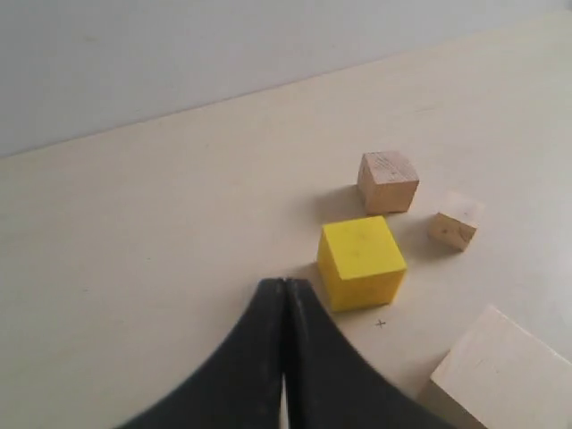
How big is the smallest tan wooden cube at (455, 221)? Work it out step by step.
Actual span ≈ 5.3 cm
Endpoints: (445, 243), (468, 197)
Apparent span = √((468 - 445)² + (243 - 197)²) = 51 px
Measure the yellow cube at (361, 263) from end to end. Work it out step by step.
Actual span ≈ 8.1 cm
Endpoints: (354, 220), (369, 305)
Apparent span = √((369 - 354)² + (305 - 220)²) = 86 px
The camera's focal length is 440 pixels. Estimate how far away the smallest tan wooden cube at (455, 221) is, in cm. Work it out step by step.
Distance from the camera = focal length · actual span / apparent span = 440 · 5.3 / 51 = 45.7 cm
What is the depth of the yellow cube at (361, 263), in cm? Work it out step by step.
Distance from the camera = focal length · actual span / apparent span = 440 · 8.1 / 86 = 41.4 cm
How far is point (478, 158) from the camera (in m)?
0.567
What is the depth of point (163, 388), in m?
0.363
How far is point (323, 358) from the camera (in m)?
0.078
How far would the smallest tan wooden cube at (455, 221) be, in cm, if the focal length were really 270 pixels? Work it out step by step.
Distance from the camera = focal length · actual span / apparent span = 270 · 5.3 / 51 = 28.1 cm
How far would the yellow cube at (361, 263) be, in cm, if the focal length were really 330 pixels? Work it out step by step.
Distance from the camera = focal length · actual span / apparent span = 330 · 8.1 / 86 = 31.1 cm
